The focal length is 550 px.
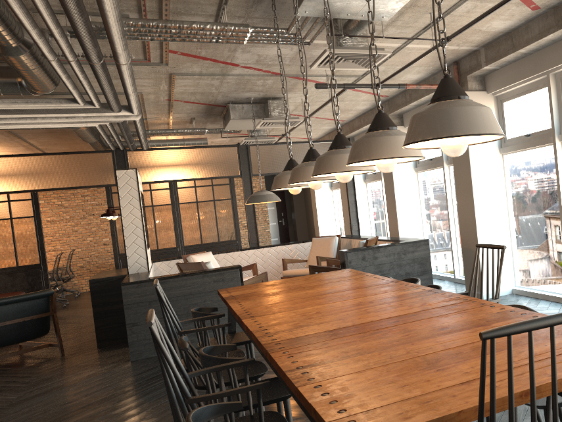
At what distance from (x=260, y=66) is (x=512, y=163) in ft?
10.7

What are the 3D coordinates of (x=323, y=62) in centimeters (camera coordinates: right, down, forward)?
(38, -137, 518)

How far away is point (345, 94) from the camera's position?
8.63 metres

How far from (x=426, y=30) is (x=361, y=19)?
1.35 meters

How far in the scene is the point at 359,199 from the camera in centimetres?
1214

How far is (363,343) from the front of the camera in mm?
2328

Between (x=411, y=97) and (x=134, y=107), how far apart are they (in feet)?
12.7

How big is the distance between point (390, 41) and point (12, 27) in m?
3.22

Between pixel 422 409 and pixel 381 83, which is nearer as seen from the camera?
pixel 422 409

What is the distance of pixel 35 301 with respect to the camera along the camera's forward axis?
24.2 ft

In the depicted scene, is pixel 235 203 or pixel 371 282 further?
pixel 235 203

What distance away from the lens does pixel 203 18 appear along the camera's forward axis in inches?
202

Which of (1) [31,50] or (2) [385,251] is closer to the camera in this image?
(1) [31,50]

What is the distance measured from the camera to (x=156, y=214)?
461 inches

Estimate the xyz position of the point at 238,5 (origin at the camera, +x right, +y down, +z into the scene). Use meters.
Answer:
(-0.33, -1.68, 4.84)

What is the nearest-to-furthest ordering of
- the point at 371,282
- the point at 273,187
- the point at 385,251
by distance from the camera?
1. the point at 371,282
2. the point at 273,187
3. the point at 385,251

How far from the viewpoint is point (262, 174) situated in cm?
1097

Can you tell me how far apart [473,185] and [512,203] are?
0.60 meters

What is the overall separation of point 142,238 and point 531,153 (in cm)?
492

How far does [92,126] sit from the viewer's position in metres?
8.79

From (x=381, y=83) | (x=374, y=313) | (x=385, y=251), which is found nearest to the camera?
(x=374, y=313)

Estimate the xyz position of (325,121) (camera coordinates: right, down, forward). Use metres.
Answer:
(0.85, -1.78, 11.20)

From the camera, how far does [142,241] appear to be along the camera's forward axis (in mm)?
7667
